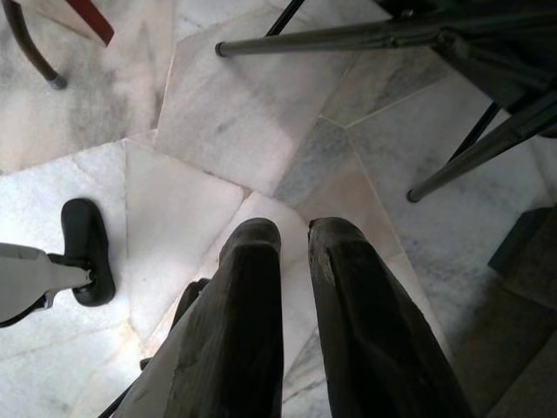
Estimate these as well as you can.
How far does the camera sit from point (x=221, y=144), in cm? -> 64.0
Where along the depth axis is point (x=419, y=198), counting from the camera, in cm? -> 61.2
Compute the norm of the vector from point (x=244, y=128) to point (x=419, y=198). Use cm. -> 33.7
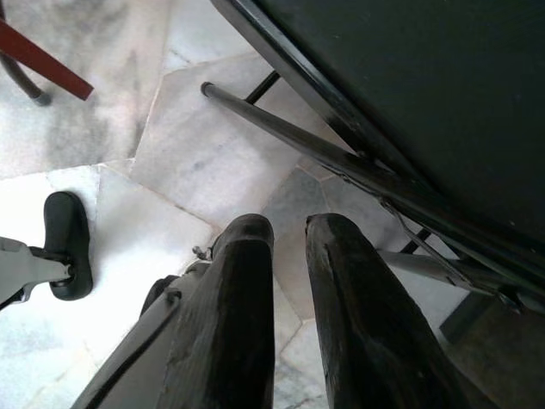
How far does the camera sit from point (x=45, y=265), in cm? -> 51.5
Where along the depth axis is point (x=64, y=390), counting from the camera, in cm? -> 65.5
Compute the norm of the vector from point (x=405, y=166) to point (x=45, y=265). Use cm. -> 53.0
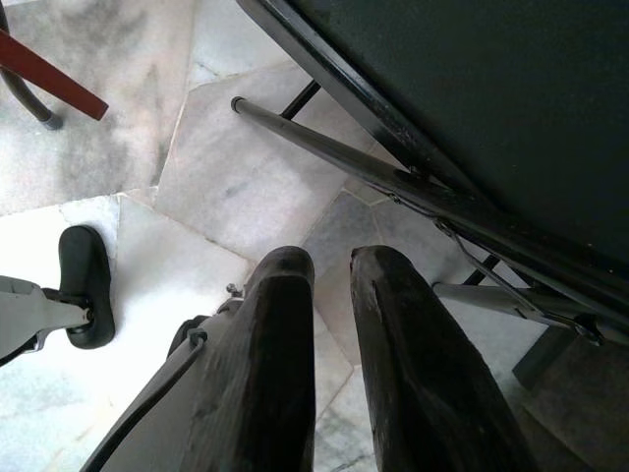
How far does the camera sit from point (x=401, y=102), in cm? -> 20.8
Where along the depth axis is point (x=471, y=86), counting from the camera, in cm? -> 19.8
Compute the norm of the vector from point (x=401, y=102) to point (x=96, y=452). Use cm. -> 24.9
